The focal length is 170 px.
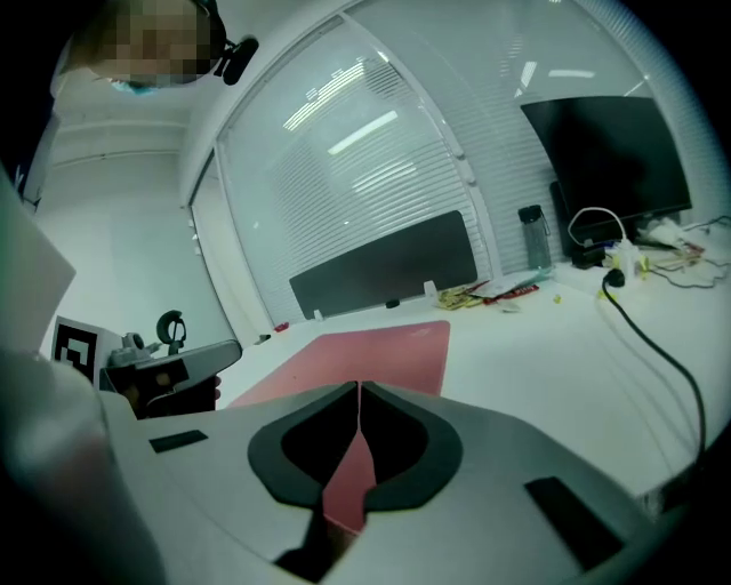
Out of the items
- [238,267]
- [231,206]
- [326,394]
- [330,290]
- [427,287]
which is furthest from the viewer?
[238,267]

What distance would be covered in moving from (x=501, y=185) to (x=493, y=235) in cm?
16.5

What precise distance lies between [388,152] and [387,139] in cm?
5.1

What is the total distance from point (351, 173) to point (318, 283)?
0.487 m

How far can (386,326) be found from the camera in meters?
0.486

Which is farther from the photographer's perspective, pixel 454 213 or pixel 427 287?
pixel 427 287

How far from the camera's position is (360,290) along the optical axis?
691 mm

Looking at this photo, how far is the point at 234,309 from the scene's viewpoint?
5.284ft

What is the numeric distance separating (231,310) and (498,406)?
212.1 cm

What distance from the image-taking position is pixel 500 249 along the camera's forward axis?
1.504 feet

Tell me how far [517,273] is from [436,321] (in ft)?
0.987

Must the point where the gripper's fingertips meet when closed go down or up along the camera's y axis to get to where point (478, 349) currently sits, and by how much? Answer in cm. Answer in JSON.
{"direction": "down", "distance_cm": 3.4}

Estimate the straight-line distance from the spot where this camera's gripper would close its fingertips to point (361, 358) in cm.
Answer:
27.6

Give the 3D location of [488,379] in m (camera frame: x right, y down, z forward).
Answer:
(0.165, 0.110, 0.186)

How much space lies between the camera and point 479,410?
6.3cm

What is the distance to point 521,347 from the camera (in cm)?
20.2

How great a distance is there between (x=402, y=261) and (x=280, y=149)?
844mm

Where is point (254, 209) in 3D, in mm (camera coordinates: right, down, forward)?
(-642, -511, 852)

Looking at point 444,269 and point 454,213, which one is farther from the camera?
point 444,269

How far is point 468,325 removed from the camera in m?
0.326

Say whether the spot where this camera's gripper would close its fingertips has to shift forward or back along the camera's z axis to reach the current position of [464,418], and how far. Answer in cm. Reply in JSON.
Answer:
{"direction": "back", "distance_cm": 4.7}

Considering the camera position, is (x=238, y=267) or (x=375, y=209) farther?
(x=238, y=267)

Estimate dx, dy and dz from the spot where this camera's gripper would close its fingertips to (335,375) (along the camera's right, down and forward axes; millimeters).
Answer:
(-51, 110, 230)

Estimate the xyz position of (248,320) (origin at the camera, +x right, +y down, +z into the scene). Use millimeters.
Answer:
(-1272, 266, 1698)

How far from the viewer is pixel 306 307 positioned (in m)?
0.852

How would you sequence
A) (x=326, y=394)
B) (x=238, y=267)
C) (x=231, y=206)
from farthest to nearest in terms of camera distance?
1. (x=238, y=267)
2. (x=231, y=206)
3. (x=326, y=394)

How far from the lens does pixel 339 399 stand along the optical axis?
0.295 feet
